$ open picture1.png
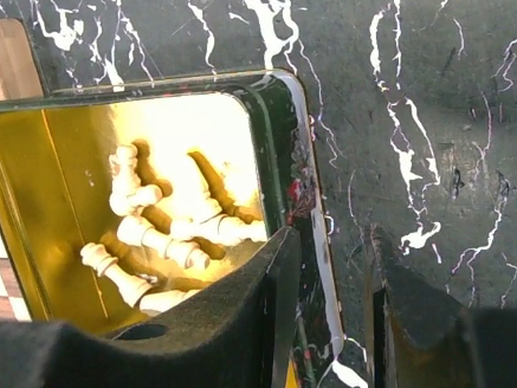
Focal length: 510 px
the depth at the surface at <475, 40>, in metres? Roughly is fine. 0.21 m
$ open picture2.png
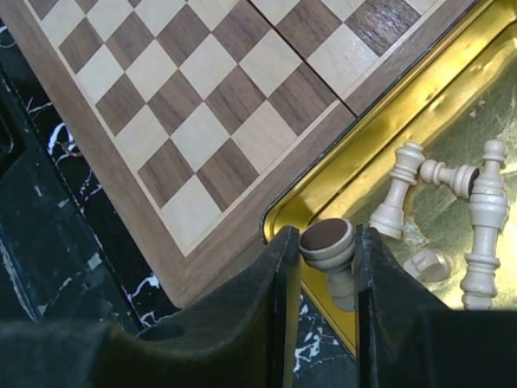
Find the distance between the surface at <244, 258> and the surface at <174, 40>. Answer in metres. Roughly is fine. 0.14 m
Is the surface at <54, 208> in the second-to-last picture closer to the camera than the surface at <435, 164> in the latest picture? no
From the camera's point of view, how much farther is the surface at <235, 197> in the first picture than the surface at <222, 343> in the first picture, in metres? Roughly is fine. 0.22 m
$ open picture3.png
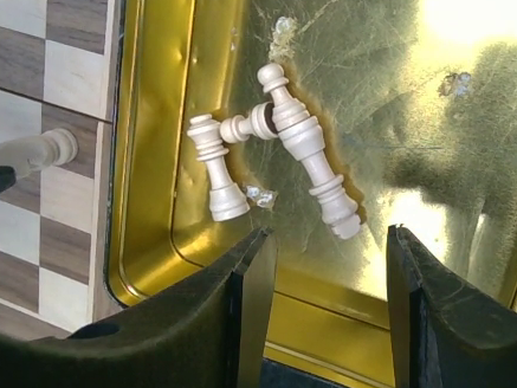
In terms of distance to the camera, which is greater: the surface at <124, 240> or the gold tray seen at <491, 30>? the surface at <124, 240>
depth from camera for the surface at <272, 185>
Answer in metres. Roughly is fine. 0.24 m
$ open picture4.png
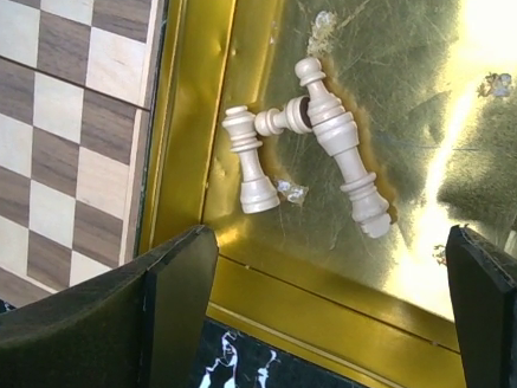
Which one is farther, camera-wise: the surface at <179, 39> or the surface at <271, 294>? the surface at <271, 294>
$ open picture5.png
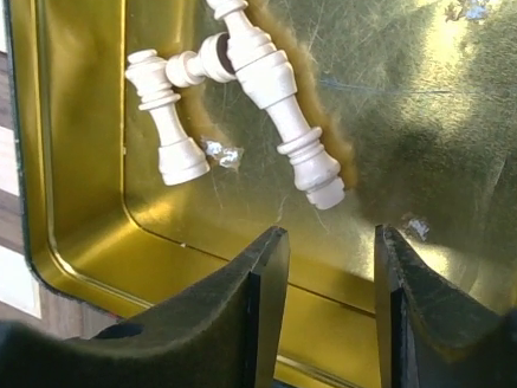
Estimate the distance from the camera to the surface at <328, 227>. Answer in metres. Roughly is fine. 0.19 m
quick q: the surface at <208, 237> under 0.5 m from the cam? yes
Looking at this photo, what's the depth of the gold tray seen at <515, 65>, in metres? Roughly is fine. 0.14 m
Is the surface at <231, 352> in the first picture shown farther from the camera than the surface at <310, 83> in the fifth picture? no
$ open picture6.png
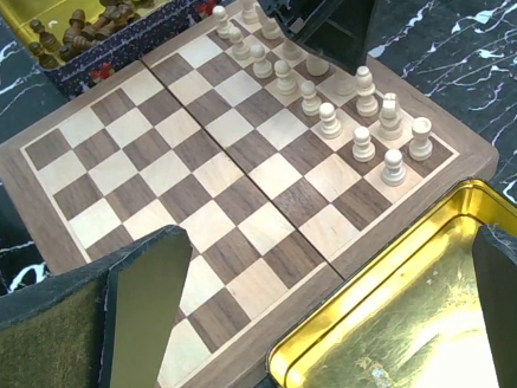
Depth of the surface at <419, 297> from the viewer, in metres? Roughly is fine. 0.32 m
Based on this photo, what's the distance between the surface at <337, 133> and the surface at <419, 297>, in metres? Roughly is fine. 0.13 m
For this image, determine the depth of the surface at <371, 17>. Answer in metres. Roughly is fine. 0.32 m
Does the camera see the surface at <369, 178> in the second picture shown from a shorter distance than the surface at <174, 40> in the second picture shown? yes
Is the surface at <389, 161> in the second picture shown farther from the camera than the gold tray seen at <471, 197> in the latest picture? no
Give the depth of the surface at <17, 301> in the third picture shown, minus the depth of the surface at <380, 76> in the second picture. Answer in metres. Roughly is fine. 0.06 m
